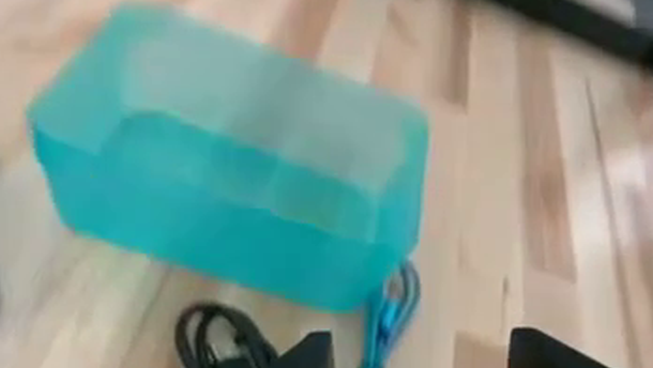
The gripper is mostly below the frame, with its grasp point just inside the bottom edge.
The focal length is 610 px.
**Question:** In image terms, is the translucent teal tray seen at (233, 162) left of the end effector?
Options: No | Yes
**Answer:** Yes

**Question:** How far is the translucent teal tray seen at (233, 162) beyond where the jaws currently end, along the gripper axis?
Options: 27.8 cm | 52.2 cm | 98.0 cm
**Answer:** 27.8 cm

